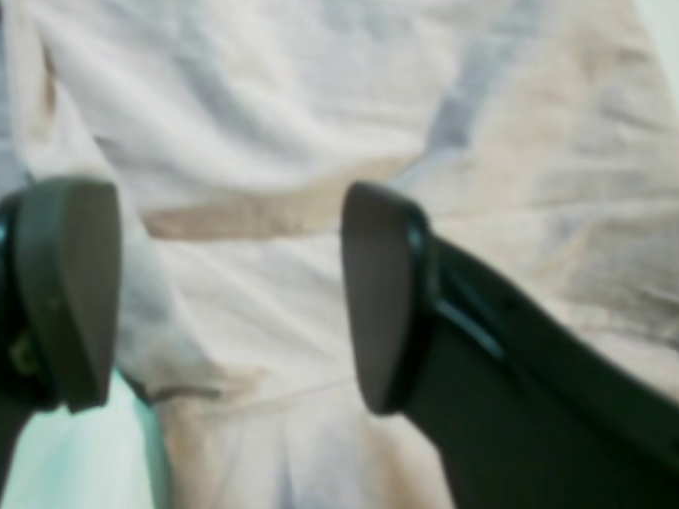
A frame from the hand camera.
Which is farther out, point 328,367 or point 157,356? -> Point 328,367.
